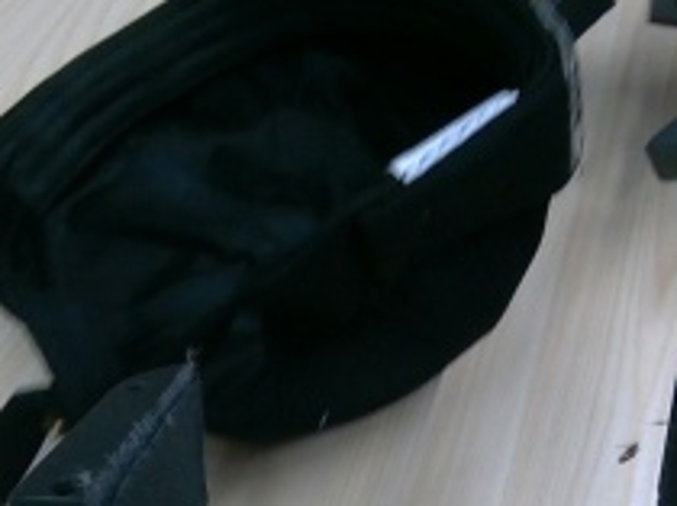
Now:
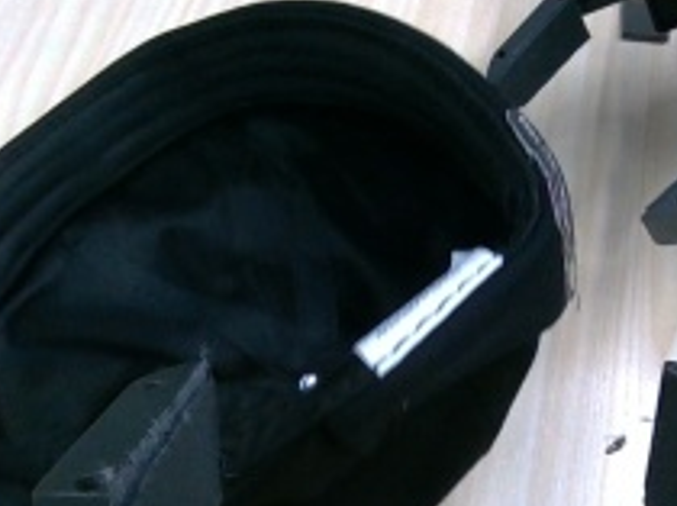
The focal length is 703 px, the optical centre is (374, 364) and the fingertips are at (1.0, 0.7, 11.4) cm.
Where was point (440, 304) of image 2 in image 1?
[462, 128]
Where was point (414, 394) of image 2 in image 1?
[434, 209]
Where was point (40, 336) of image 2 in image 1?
[97, 226]
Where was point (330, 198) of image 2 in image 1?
[369, 124]
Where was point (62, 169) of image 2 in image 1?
[135, 75]
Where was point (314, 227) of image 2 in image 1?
[352, 150]
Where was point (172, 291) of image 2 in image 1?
[220, 195]
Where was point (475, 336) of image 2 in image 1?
[486, 172]
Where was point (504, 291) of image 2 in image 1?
[516, 124]
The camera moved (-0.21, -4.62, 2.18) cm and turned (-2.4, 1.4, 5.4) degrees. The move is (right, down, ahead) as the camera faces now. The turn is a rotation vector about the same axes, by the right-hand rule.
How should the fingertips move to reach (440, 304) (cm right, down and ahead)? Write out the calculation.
In image 1: (462, 128)
Lens distortion: small
Without the rotation = (462, 128) rotated by (2.4, -1.4, -5.4) degrees = (422, 89)
Disparity in y = 89 - 304 = -215 px
Pixels from centre = 89 - 364 = -275 px
Depth = (focal length * move down - pixels from centre * move ahead) / disparity = (703 * (-4.62) - (-275) * 2.18) / (-215) = (-3247.86 - (-599.5)) / (-215) = -2648.36 / (-215) = 12.3 cm
Right of the camera = (x - centre x) * depth / focal length = (440 - 374) * 12.3 / 703 = 1.2 cm
Down from the camera = (y - centre y) * depth / focal length = (304 - 364) * 12.3 / 703 = -1.0 cm
Offset = (right, down, depth) - fingertips = (1.2, -1.0, 12.3) - (1.0, 0.7, 11.4) = (0.2, -1.7, 0.9) cm
Between the fingers? maybe
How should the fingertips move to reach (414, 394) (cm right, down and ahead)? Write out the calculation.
In image 1: (434, 209)
Lens distortion: small
Without the rotation = (434, 209) rotated by (2.4, -1.4, -5.4) degrees = (401, 174)
Disparity in y = 174 - 394 = -220 px
Pixels from centre = 174 - 364 = -190 px
Depth = (focal length * move down - pixels from centre * move ahead) / disparity = (703 * (-4.62) - (-190) * 2.18) / (-220) = (-3247.86 - (-414.2)) / (-220) = -2833.66 / (-220) = 12.9 cm
Right of the camera = (x - centre x) * depth / focal length = (414 - 374) * 12.9 / 703 = 0.7 cm
Down from the camera = (y - centre y) * depth / focal length = (394 - 364) * 12.9 / 703 = 0.6 cm
Offset = (right, down, depth) - fingertips = (0.7, 0.6, 12.9) - (1.0, 0.7, 11.4) = (-0.3, -0.1, 1.5) cm
Between the fingers? no
